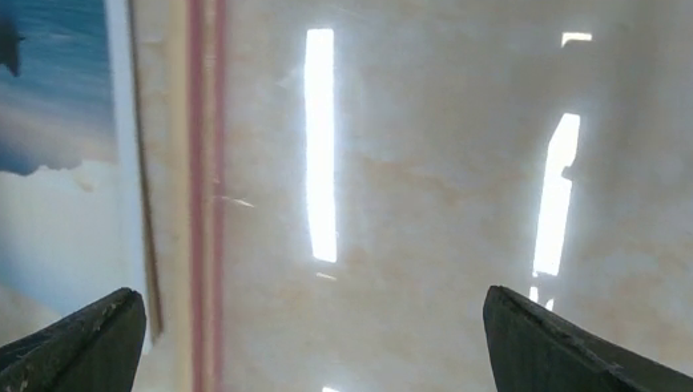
**As seen in the photo, which lies farther from the camera: point (291, 11) or point (154, 190)?**
point (154, 190)

**depth from camera for point (487, 383)
Report lengths in inches. Leave out the unit.**
10.6

**Between point (48, 12) and point (321, 47), which is further from where the shot was taken?**
point (48, 12)

**Point (161, 316): more than 30in from the lens or not?**
no

**Could you work out the distance between point (154, 190) and point (161, 316) in inches? Leave out the unit.**
3.5

**Report the depth value at point (51, 275). Report lengths in inches. Leave out the unit.**
16.8

**Roughly how far is point (291, 11) from point (321, 47) in the actual scene in inches? Leave out the unit.**
0.9

